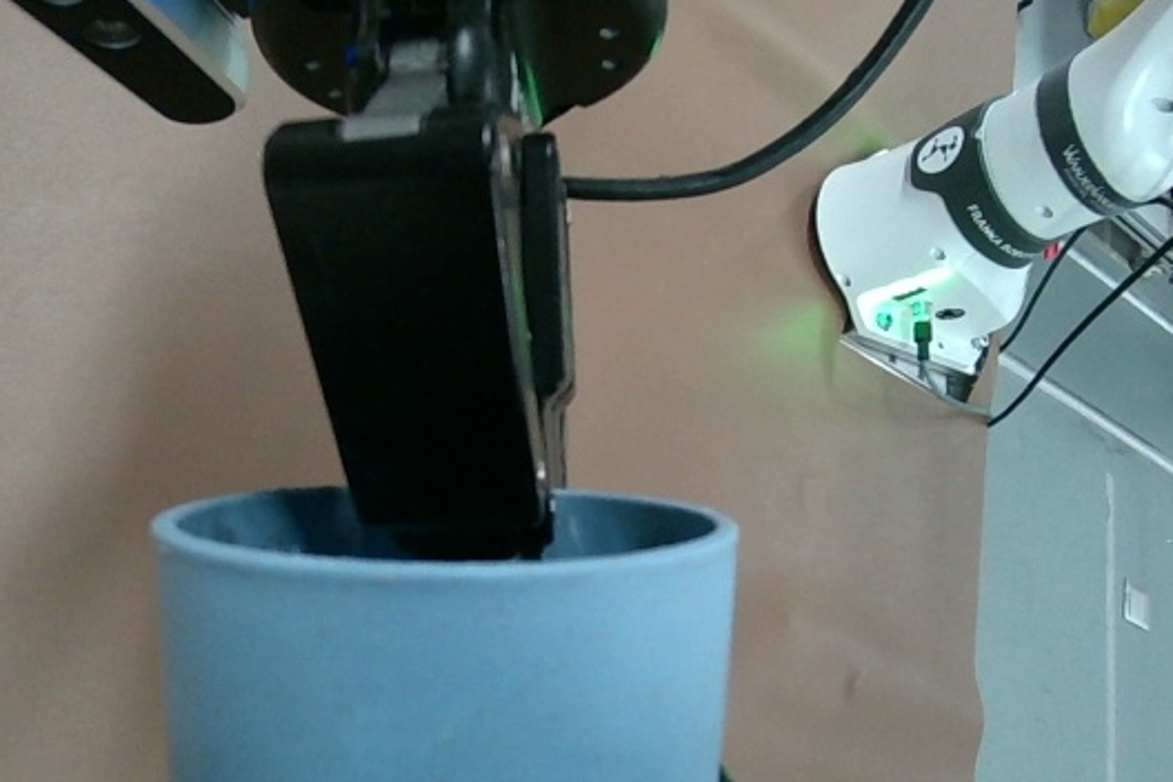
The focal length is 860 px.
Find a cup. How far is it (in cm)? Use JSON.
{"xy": [447, 767], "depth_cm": 8.6}
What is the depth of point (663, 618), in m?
0.094
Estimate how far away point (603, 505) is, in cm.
15.0
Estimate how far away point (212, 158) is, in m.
0.487
